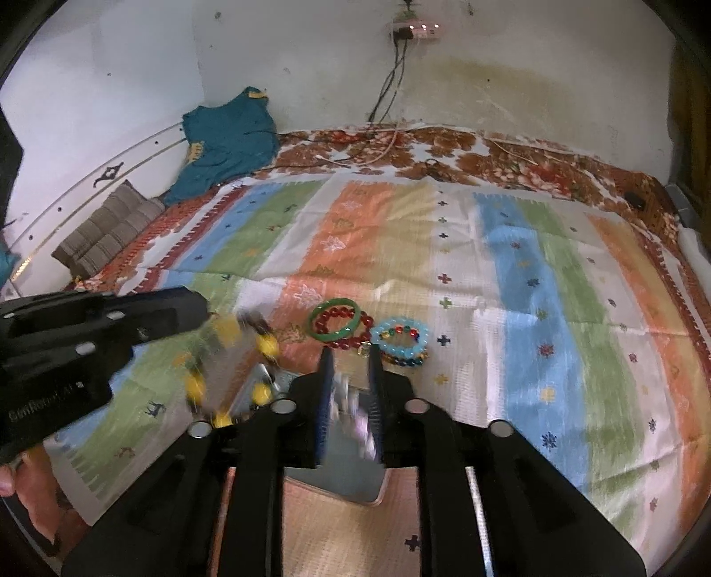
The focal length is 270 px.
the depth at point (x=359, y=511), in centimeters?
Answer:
It's about 18.2 cm away.
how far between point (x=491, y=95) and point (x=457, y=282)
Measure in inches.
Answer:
Just about 30.7 in.
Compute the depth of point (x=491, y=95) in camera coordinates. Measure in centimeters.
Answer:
Its depth is about 66.9 cm.
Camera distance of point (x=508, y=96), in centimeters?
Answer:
The camera is 64.4 cm from point (x=508, y=96).
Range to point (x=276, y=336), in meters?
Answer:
That's 0.338 m.
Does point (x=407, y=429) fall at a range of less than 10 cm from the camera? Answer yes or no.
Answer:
Yes.
